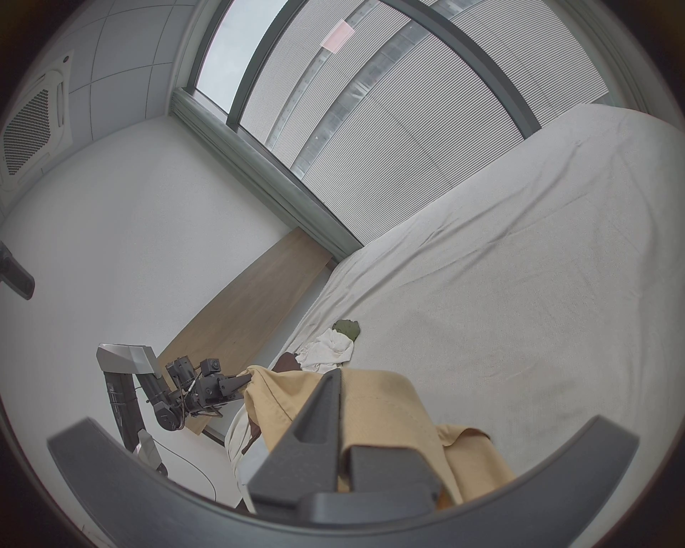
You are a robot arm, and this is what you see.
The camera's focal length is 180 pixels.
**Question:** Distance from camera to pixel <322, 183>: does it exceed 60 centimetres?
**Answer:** yes

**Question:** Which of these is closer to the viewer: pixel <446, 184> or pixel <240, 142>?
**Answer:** pixel <446, 184>

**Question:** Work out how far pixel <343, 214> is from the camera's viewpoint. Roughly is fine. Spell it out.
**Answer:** one hundred forty-one centimetres

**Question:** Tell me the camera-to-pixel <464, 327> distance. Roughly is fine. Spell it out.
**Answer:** twenty-nine centimetres

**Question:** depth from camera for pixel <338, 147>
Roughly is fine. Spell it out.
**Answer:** one hundred eleven centimetres

